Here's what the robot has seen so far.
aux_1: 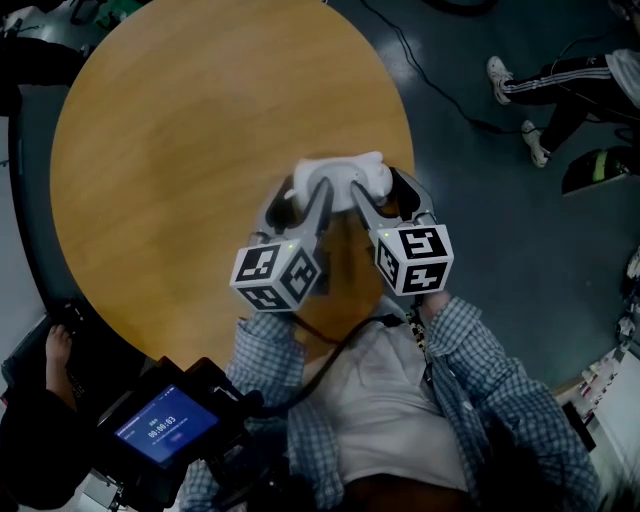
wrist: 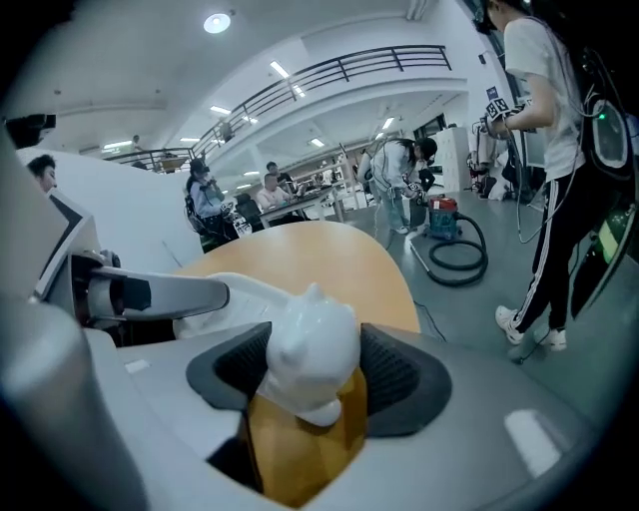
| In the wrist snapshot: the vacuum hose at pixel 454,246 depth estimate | 3.6 feet. |
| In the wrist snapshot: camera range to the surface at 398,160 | 4.1 feet. |
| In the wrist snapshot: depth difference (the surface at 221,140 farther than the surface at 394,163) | 6.4 feet. |
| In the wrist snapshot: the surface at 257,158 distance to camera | 10.2 feet. |
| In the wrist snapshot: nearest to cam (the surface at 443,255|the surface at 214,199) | The surface at 443,255. |
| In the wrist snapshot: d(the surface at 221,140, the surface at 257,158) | 5.1 feet. |
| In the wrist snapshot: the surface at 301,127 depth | 9.2 feet. |
